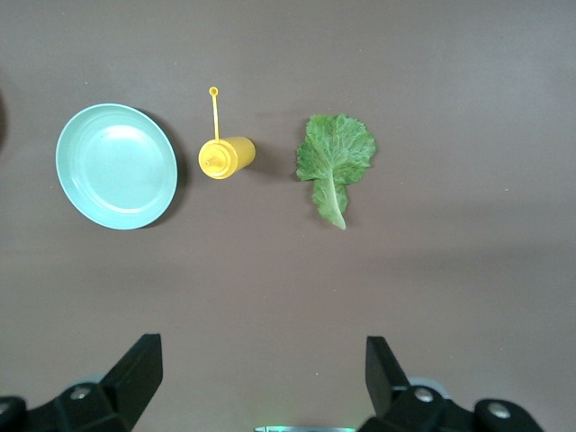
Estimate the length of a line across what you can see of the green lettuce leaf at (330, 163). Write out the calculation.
True size ~ 14.2 cm
Endpoints: (314, 204), (350, 117)
Size in the image = sqrt((350 - 314)**2 + (204 - 117)**2) = 94 px
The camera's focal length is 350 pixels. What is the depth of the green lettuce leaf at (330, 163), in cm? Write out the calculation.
Depth = focal length * true size / size in the image = 350 * 14.2 / 94 = 52.9 cm
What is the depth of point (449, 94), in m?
0.509
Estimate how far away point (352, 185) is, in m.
0.551
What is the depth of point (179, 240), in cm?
59.4
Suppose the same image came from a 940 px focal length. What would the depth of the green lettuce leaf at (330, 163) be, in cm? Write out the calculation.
Depth = focal length * true size / size in the image = 940 * 14.2 / 94 = 142.0 cm
